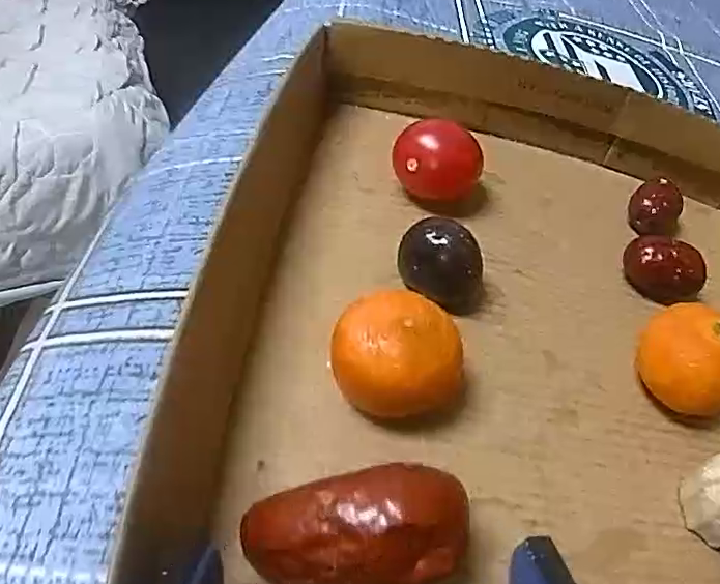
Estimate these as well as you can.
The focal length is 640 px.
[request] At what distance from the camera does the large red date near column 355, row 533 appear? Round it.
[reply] Maybe 11 centimeters.
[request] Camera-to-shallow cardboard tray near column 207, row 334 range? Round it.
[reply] It's 14 centimeters away.
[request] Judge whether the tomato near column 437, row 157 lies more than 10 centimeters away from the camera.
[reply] yes
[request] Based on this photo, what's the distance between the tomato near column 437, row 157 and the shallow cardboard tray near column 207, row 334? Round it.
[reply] ~10 centimeters
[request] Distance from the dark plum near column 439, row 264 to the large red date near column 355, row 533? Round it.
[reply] Roughly 9 centimeters in a straight line.
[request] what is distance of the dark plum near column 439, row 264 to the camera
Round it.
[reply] Around 18 centimeters.
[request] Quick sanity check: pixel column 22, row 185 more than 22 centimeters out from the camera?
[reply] yes
